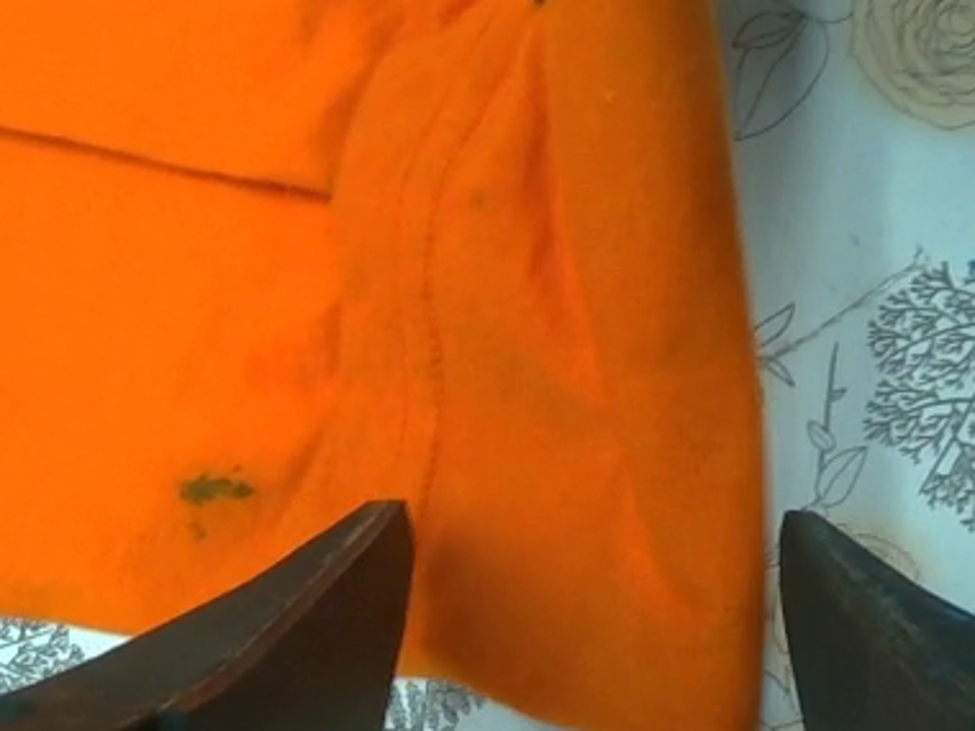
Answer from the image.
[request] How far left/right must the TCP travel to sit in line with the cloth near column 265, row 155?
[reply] left: 5.9cm
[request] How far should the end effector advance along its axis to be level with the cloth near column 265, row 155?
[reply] 6.8cm
